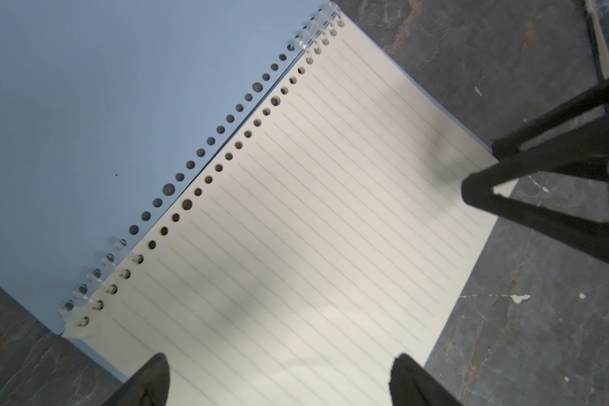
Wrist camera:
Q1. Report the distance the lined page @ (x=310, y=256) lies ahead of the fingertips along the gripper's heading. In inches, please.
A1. 3 inches.

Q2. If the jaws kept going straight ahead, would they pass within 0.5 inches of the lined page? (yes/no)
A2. No.

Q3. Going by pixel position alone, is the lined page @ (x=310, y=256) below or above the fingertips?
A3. Above.

